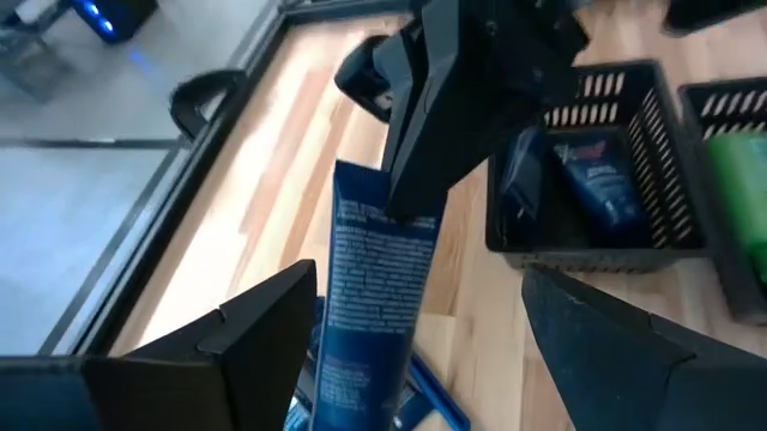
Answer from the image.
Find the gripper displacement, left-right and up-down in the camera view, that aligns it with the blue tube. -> 1.5 centimeters to the left; 1.0 centimeters down
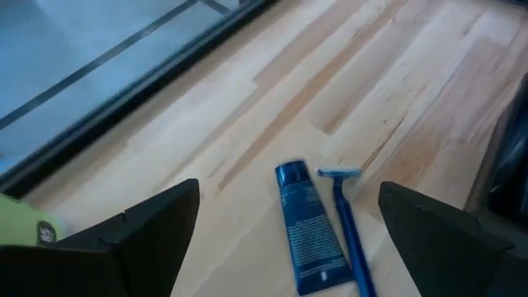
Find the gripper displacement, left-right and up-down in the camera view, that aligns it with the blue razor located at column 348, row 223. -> 5.9 centimeters to the right; 7.8 centimeters down
